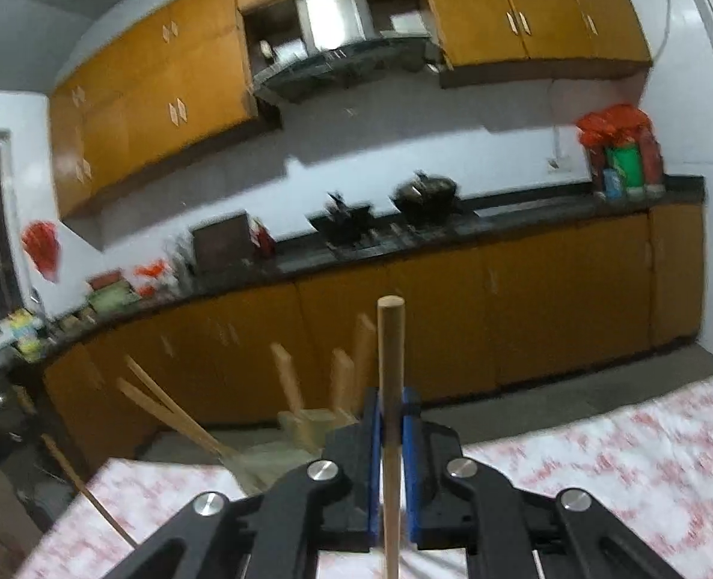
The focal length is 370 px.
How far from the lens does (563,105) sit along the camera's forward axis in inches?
63.43

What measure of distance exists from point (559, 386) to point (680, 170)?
1.274 meters

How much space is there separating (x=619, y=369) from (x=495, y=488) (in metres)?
1.804

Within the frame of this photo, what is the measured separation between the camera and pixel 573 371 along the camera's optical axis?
1482 mm

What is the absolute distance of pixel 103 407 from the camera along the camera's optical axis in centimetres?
150.7

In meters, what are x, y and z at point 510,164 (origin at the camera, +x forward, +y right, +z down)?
(1.750, 0.794, -0.672)

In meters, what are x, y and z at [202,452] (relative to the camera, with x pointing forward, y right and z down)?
(1.641, -0.802, 0.815)

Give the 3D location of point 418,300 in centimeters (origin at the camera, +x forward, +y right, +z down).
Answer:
(143.7, 24.1, 4.1)

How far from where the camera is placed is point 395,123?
1.798m

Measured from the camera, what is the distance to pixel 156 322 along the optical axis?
166.1cm

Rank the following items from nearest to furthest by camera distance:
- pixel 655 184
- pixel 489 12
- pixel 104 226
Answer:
pixel 489 12
pixel 655 184
pixel 104 226

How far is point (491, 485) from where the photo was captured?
2.67 inches

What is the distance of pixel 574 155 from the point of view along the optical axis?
167.0cm

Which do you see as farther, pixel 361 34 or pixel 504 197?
pixel 504 197

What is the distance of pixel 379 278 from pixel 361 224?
32.0 centimetres

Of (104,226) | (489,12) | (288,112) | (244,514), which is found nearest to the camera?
(244,514)

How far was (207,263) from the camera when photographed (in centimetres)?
206.9

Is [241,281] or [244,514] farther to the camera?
[241,281]

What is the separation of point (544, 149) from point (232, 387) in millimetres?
2020

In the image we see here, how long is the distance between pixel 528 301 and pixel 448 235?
16.70 inches

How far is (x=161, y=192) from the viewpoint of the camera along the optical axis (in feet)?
6.911

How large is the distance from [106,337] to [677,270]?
2.846 metres

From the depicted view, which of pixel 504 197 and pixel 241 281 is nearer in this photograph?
pixel 241 281
